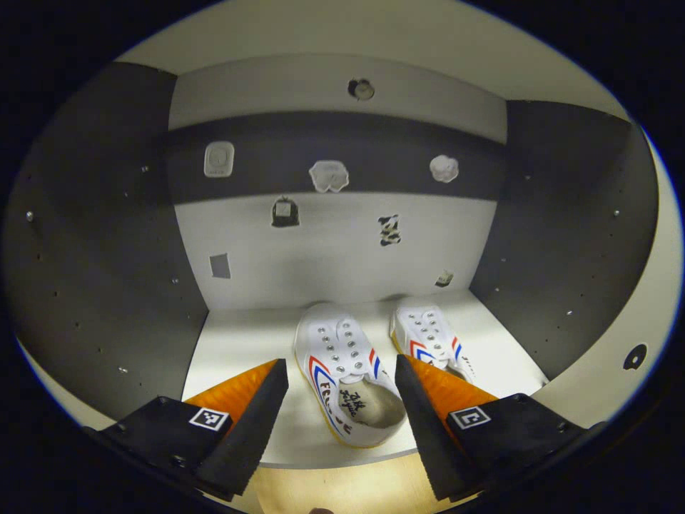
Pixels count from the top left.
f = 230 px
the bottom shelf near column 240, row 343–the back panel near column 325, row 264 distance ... 18 centimeters
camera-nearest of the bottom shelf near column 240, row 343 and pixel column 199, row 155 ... pixel column 199, row 155
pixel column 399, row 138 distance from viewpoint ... 25 centimeters
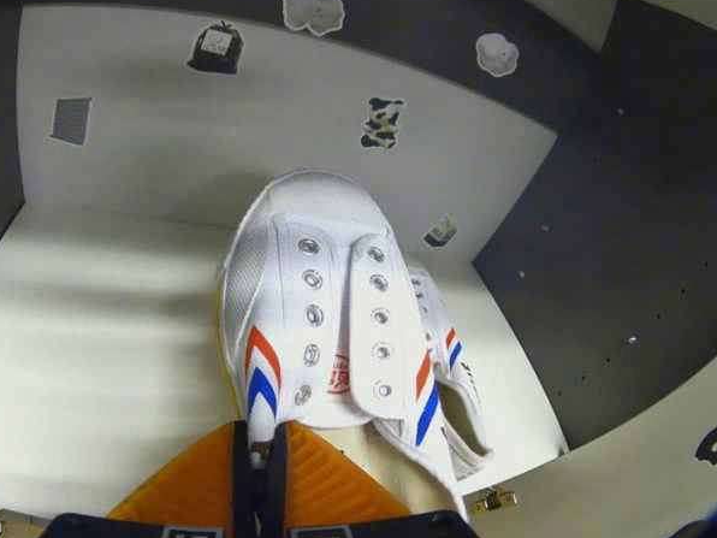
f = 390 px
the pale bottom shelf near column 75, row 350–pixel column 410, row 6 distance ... 36 centimeters
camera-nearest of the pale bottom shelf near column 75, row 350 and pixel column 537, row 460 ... the pale bottom shelf near column 75, row 350
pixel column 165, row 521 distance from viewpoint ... 6 centimeters
